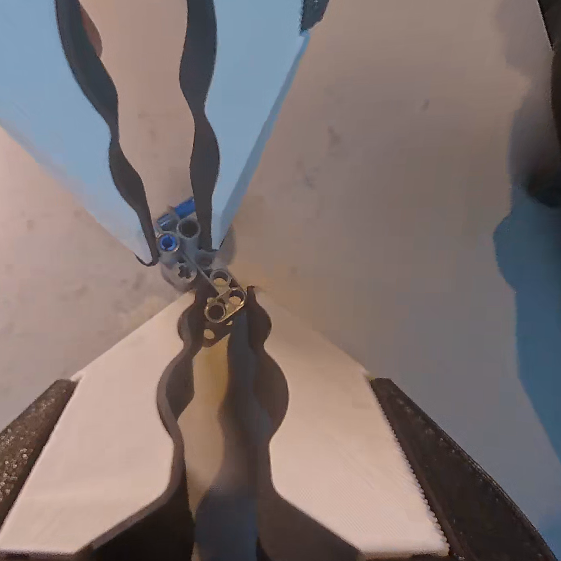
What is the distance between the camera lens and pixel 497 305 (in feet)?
0.57

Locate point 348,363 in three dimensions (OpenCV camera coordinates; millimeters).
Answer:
(15, 20, 102)

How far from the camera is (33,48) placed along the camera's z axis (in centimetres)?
8.1

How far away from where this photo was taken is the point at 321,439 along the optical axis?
80mm

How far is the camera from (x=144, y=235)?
0.12 metres

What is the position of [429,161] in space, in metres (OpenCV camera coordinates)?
(0.057, -0.045, 0.193)

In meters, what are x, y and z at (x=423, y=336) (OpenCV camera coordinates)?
(0.050, 0.022, 0.165)

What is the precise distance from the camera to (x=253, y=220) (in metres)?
0.17

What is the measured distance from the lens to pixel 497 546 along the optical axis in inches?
2.52

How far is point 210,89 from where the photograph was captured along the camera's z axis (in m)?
0.10

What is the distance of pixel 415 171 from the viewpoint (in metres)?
0.19

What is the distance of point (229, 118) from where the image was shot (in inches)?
4.11
